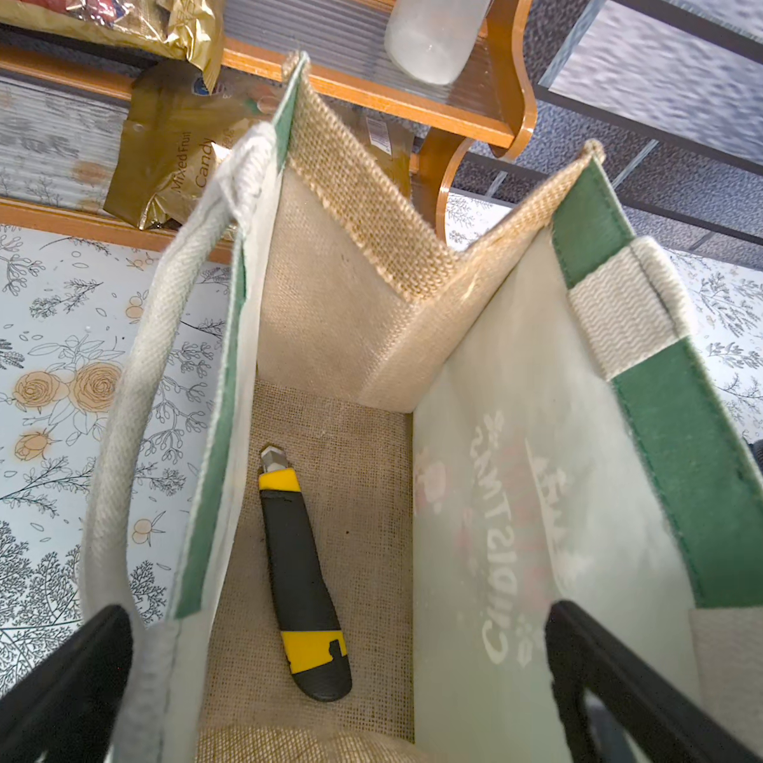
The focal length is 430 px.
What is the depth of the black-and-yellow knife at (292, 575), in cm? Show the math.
True size: about 3.3 cm
Edges: (270, 582), (320, 568)
Size in the image = sqrt((320 - 270)^2 + (582 - 568)^2) = 52 px
Depth = focal length * true size / size in the image = 430 * 3.3 / 52 = 27.3 cm
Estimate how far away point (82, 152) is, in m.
0.40
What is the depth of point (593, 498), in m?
0.16
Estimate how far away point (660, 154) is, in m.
0.53
